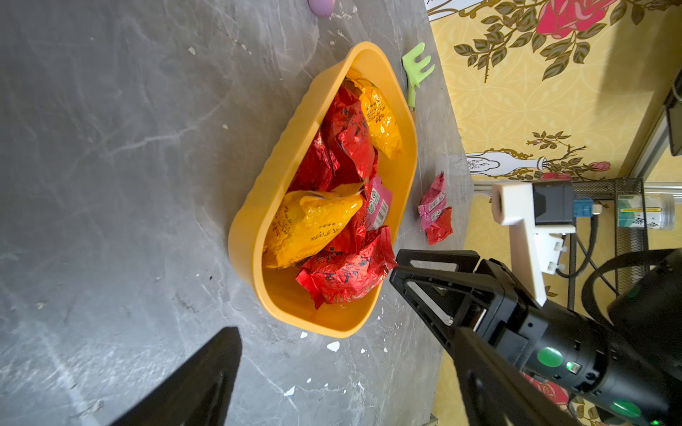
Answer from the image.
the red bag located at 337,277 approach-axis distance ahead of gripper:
10.7 cm
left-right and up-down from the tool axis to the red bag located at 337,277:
0.4 cm left, 6.6 cm down
